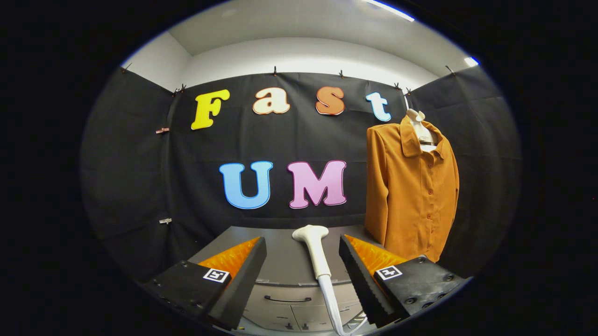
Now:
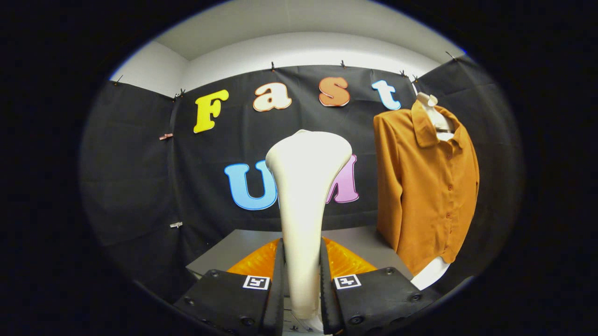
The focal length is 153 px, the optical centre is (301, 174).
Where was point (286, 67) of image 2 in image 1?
[287, 73]
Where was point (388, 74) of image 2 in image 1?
[383, 87]
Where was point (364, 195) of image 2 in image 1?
[351, 199]
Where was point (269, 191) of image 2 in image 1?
[263, 191]
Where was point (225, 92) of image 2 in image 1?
[226, 92]
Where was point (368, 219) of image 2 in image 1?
[354, 222]
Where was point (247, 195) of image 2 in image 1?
[241, 194]
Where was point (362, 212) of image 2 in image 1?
[349, 215]
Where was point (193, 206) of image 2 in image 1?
[185, 203]
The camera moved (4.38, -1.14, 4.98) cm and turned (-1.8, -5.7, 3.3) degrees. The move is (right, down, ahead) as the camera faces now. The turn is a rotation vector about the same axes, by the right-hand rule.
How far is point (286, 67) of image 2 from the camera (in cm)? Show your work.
Match in image 1: (287, 73)
Lens distortion: too large to triangulate
Depth by eye ~ 82.3 cm
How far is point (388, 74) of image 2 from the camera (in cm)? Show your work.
Match in image 1: (383, 87)
Lens distortion: too large to triangulate
Depth by eye ~ 86.3 cm
